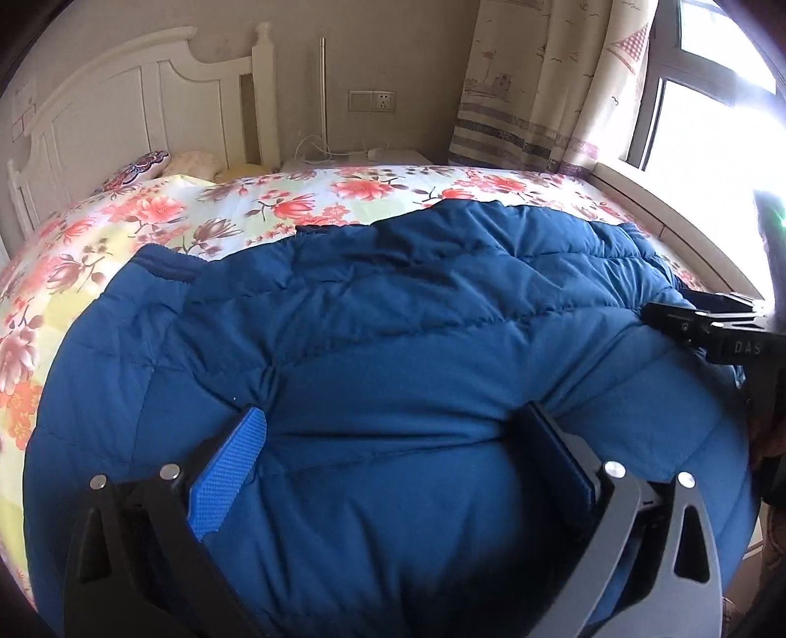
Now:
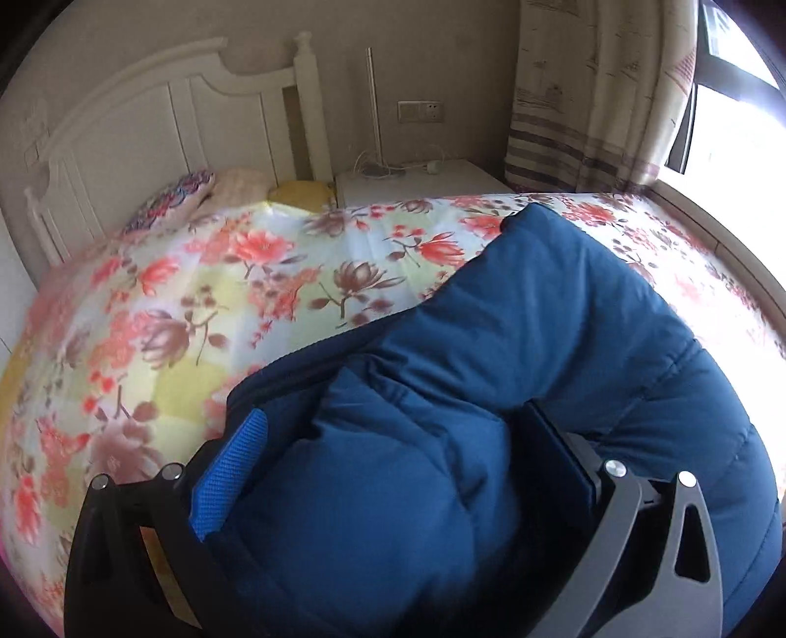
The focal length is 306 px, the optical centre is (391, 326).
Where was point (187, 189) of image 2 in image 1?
[141, 167]
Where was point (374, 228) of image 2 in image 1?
[250, 193]
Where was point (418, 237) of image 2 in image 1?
[281, 198]
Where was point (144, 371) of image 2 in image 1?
[44, 295]
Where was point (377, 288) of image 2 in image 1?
[219, 237]
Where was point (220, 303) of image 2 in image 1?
[109, 251]
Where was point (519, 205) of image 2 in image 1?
[409, 173]
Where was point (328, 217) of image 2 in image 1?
[223, 186]
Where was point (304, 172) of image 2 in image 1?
[253, 156]
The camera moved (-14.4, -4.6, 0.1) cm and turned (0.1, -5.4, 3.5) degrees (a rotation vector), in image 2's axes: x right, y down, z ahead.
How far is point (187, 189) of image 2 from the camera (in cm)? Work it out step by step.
In image 1: (141, 167)
Lens distortion: too large to triangulate
Depth by eye ≈ 65.0 cm
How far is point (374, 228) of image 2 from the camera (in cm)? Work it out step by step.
In image 1: (250, 193)
Lens distortion: too large to triangulate
Depth by eye ≈ 36.8 cm
